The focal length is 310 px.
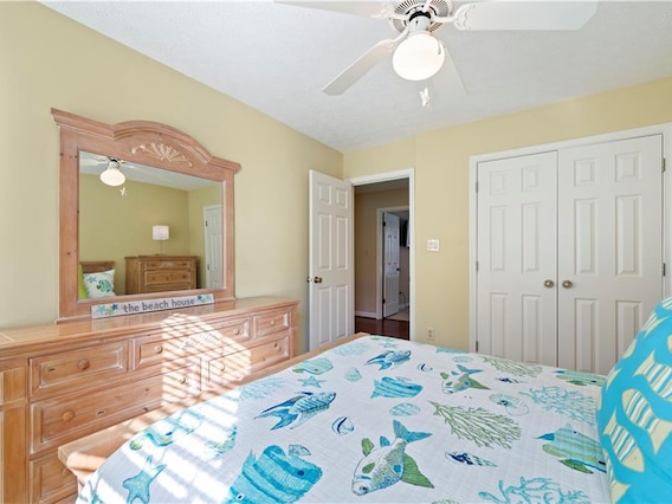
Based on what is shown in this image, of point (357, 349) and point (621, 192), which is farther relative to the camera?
point (621, 192)

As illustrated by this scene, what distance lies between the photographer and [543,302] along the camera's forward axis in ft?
9.37

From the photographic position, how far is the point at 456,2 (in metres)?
1.59

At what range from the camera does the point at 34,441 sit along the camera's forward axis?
4.13 feet

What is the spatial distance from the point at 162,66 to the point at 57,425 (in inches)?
86.0

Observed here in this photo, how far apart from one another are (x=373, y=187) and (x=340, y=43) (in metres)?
3.81

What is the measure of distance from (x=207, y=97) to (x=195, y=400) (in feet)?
7.28

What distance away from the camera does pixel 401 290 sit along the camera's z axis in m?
6.82

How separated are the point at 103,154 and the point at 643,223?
3.81 m

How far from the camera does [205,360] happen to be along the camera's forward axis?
6.17ft

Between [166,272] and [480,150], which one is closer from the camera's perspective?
[166,272]

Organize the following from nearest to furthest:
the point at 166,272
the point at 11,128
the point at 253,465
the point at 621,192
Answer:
the point at 253,465 < the point at 11,128 < the point at 166,272 < the point at 621,192

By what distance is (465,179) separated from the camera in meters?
3.19

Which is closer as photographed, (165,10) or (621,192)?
(165,10)

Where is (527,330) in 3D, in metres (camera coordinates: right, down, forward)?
(1.72, 0.71, 2.92)

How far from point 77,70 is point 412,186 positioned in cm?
293

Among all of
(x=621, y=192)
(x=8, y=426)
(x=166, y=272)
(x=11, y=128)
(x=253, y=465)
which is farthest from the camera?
(x=621, y=192)

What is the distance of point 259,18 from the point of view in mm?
1711

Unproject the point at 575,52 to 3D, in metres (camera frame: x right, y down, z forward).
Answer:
(1.53, -1.27, 2.08)

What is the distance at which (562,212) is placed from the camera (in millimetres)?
2777

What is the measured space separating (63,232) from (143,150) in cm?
70

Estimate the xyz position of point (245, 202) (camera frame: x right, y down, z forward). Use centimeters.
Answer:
(-81, -43, 275)

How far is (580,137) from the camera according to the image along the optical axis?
8.85 feet
